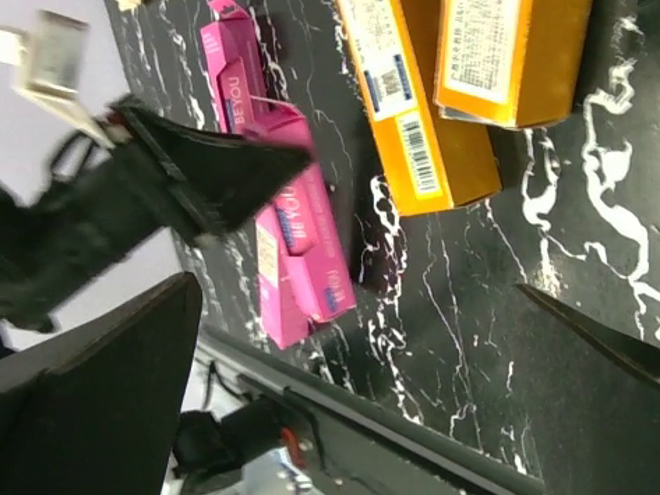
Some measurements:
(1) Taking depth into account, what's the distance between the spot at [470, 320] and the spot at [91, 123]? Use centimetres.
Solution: They're about 25.4 cm apart.
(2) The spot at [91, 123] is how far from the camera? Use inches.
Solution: I'd say 11.8 in.
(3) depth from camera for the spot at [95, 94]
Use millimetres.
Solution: 831 mm or so.
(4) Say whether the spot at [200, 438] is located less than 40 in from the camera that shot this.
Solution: yes
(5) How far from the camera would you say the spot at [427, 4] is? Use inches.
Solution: It's roughly 10.6 in from the lens.
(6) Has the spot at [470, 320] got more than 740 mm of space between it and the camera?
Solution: no
